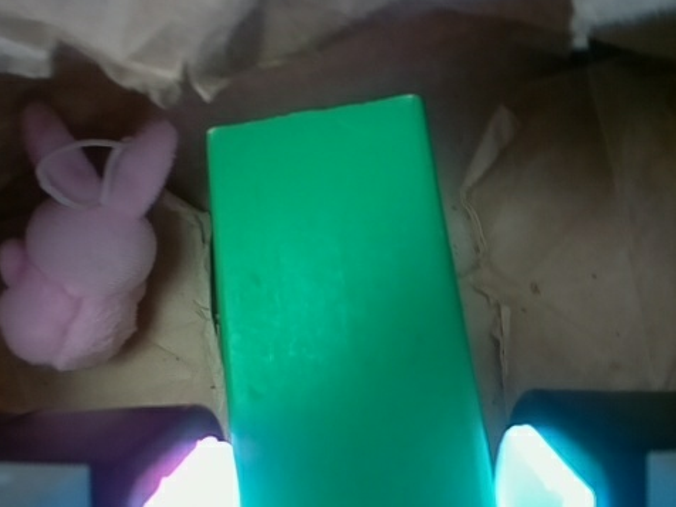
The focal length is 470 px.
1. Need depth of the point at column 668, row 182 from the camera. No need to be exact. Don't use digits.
fifteen centimetres
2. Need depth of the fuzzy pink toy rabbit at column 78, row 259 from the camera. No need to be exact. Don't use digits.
fourteen centimetres
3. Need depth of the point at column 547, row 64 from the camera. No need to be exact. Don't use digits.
fifteen centimetres
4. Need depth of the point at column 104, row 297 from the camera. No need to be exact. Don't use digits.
fifteen centimetres
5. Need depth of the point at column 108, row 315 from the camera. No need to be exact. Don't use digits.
fifteen centimetres
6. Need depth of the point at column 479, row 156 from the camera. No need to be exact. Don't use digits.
sixteen centimetres
